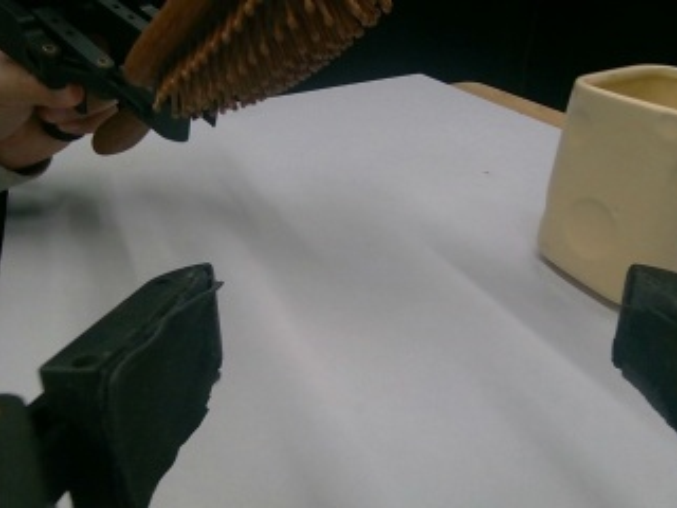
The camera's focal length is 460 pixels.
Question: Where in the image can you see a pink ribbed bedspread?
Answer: I'd need a view that shows the pink ribbed bedspread, and this one doesn't.

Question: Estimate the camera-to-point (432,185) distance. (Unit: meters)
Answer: about 0.374 m

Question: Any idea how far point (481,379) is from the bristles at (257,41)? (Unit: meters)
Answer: about 0.172 m

